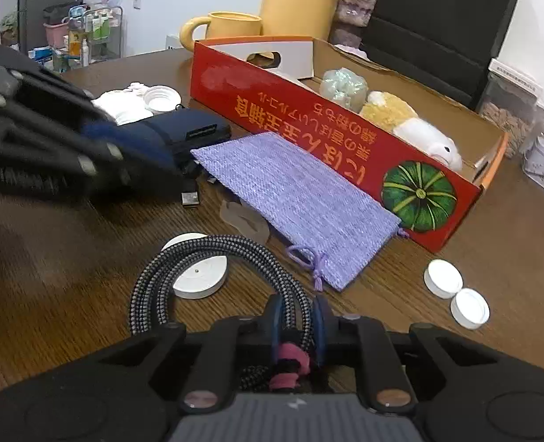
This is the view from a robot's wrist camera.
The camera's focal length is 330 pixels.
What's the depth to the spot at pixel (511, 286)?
Around 9.0 inches.
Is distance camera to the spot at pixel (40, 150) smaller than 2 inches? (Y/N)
N.
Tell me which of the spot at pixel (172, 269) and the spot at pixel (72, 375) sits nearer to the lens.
The spot at pixel (72, 375).
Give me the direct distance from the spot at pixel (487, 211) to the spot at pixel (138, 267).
Around 13.7 inches.
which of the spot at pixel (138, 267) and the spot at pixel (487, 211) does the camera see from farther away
The spot at pixel (487, 211).
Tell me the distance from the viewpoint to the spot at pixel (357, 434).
Around 1.8 inches.
